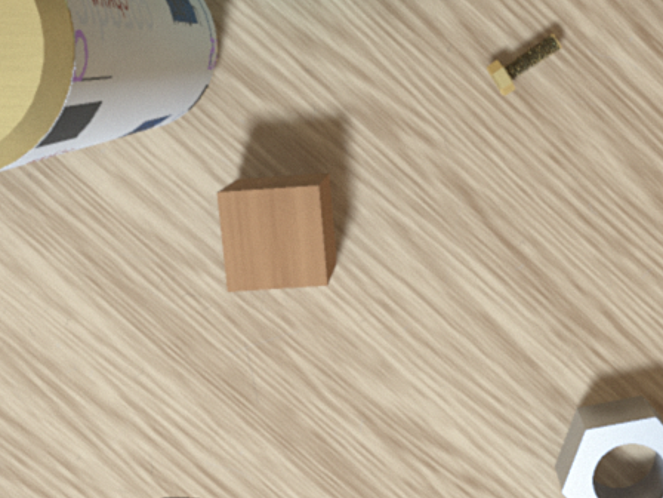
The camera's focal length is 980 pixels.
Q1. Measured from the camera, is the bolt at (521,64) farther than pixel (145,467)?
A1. no

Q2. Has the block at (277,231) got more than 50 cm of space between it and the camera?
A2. no

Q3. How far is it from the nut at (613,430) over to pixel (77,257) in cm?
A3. about 18.4 cm

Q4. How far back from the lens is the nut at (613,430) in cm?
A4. about 30.4 cm

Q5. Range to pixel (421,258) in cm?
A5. about 32.0 cm

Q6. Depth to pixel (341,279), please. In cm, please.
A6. about 32.4 cm

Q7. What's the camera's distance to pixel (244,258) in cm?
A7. about 29.5 cm

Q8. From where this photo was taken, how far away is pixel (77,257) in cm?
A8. about 33.2 cm

